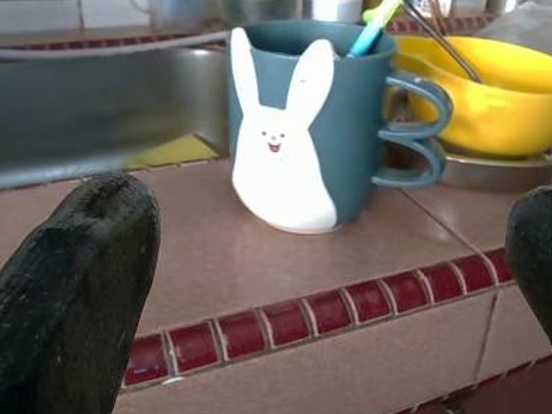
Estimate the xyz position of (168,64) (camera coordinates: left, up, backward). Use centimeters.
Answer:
(12.1, 16.1, -62.8)

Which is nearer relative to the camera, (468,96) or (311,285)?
(311,285)

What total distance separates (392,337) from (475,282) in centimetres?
4.8

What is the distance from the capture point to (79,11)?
65.5 cm

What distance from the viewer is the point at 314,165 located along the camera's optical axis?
252mm

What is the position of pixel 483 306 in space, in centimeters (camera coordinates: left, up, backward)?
(-10.0, -4.7, -27.1)

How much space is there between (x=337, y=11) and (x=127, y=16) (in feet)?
0.84

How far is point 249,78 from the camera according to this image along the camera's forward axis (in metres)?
0.25

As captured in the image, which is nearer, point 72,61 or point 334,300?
point 334,300

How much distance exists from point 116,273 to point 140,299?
0.02 metres

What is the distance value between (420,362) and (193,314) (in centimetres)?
11.2

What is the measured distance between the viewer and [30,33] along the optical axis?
639 mm

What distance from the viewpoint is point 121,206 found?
0.09m

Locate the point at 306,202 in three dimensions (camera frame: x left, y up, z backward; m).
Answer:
(-0.014, 0.003, -0.262)

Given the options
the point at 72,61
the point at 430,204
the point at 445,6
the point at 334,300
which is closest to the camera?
the point at 334,300

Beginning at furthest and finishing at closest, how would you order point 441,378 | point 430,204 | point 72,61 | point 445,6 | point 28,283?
point 445,6 → point 72,61 → point 430,204 → point 441,378 → point 28,283

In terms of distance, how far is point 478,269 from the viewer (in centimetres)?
26.8

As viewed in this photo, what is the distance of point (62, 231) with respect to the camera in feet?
0.25

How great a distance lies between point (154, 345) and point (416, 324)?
0.376 feet

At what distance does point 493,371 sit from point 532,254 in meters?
0.23

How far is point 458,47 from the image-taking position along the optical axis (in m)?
0.38

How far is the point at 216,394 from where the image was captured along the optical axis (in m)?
0.23

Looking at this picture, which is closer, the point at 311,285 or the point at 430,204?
the point at 311,285
